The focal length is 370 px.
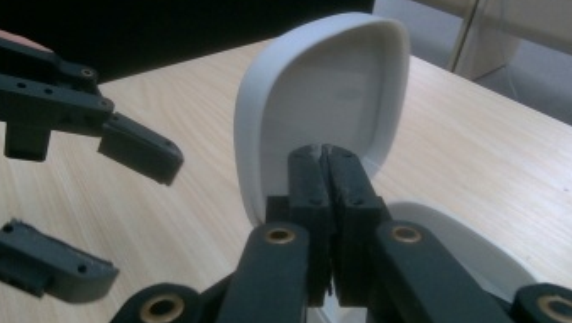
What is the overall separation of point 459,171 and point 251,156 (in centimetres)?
28.0

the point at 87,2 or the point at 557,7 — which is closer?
the point at 87,2

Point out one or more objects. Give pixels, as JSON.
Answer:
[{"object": "lid", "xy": [325, 104]}]

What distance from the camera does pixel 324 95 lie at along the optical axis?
0.12 meters

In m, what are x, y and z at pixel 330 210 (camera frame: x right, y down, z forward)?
(0.010, 0.011, 0.082)

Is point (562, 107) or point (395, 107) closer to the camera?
point (395, 107)

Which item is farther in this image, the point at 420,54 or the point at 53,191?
the point at 420,54

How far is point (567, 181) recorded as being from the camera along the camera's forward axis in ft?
1.07

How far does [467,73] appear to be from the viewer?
1.74m

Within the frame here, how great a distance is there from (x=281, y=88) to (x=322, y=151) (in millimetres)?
22

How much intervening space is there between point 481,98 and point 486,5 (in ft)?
4.41

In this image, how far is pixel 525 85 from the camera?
5.972 ft

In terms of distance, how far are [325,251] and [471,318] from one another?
0.108ft

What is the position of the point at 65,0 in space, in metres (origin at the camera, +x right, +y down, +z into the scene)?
(-0.401, -0.292, 0.654)

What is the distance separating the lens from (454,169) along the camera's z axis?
1.092 feet

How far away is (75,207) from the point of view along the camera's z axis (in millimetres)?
285

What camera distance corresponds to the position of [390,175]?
12.84 inches

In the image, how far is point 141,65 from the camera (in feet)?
2.60
